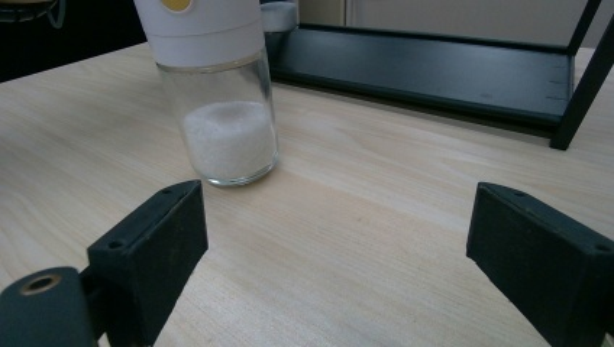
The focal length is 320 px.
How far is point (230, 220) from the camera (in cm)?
18.3
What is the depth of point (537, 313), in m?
0.072
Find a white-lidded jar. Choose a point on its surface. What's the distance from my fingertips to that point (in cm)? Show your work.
Where the fingertips would meet: at (331, 197), depth ≈ 11.2 cm
White-lidded jar: at (206, 35), depth ≈ 14.1 cm
Forward = object depth - fingertip depth = 14.1 - 11.2 = 2.9 cm
Right of the fingertips ≈ -5.4 cm
Down from the fingertips ≈ -7.1 cm
Total distance = sqrt(forward^2 + right^2 + down^2) = sqrt(2.9^2 + (-5.4)^2 + (-7.1)^2) = 9.4 cm
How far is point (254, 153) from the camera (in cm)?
19.1
